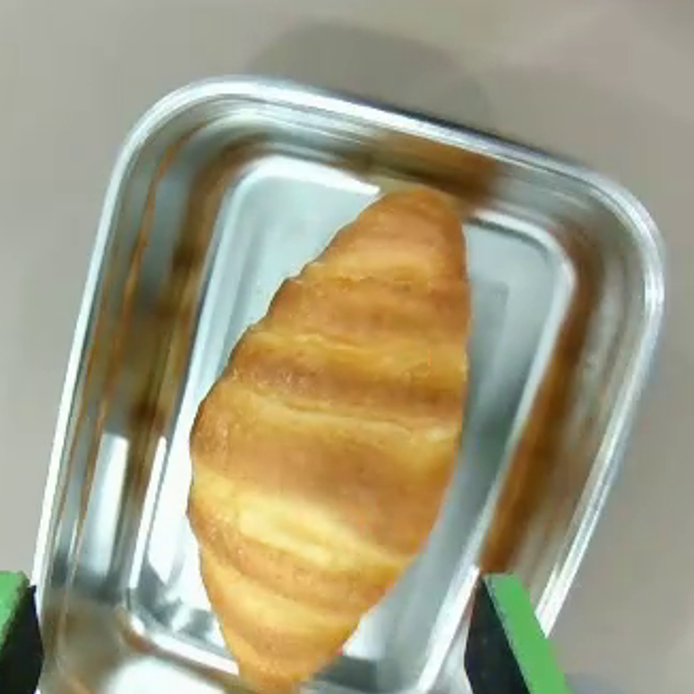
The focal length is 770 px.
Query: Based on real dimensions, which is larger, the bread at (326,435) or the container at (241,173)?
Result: the container
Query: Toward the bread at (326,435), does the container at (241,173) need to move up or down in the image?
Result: down
